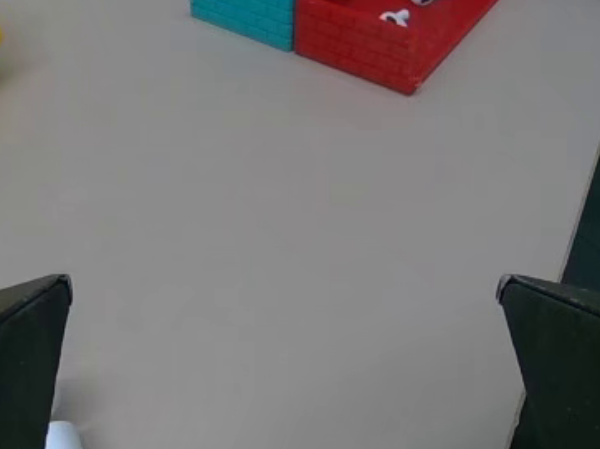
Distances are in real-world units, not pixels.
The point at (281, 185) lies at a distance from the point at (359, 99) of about 0.07 m.
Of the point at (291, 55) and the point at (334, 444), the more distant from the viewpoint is the point at (291, 55).
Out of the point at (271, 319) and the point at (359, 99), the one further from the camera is the point at (359, 99).
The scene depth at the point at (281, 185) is 0.29 m.
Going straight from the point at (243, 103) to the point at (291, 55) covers 0.05 m.
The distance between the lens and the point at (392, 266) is 0.26 m.
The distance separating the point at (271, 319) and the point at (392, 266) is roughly 0.05 m.
